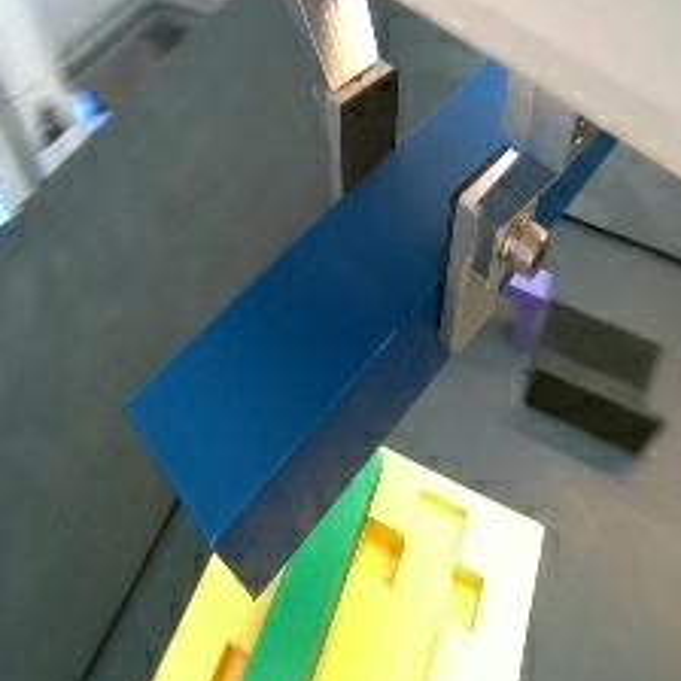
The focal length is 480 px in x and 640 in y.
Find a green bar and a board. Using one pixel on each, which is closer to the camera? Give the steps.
Green bar: at (305, 655), depth ≈ 30.2 cm
Board: at (460, 624), depth ≈ 35.3 cm
Depths: 30.2 < 35.3
Closer to the camera: green bar
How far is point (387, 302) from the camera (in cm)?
13.6
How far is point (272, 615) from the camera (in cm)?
31.1
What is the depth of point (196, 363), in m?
0.126
